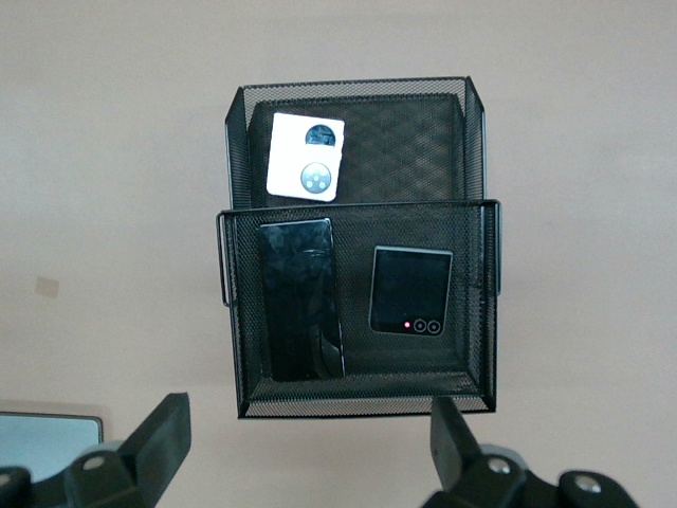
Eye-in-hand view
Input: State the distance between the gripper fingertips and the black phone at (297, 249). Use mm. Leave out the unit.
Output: 251
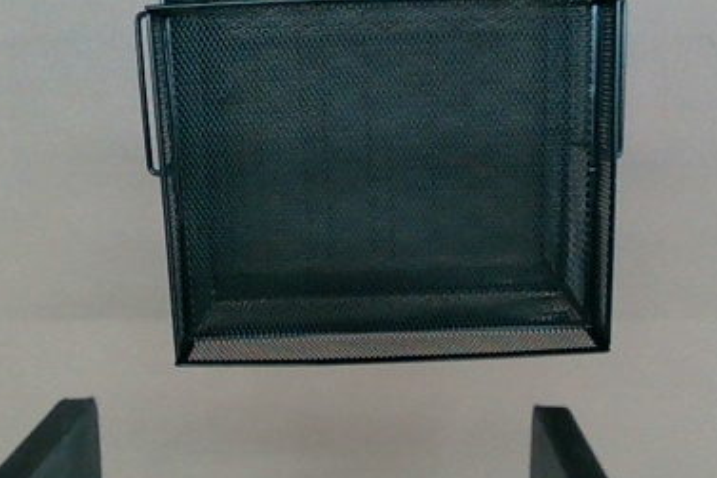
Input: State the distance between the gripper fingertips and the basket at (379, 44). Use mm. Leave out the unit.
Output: 392
